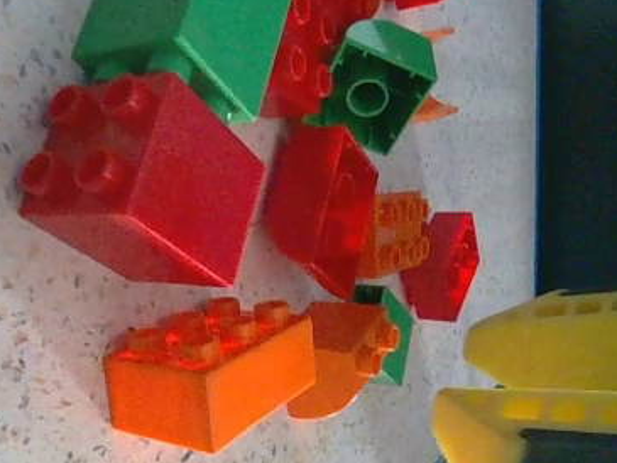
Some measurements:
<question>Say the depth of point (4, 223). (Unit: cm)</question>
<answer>12.9 centimetres.</answer>
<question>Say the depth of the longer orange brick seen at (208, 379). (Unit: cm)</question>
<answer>13.9 centimetres.</answer>
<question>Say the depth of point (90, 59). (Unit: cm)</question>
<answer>14.3 centimetres.</answer>
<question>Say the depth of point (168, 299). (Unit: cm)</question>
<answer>17.4 centimetres.</answer>
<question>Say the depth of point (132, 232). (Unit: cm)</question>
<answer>12.5 centimetres.</answer>
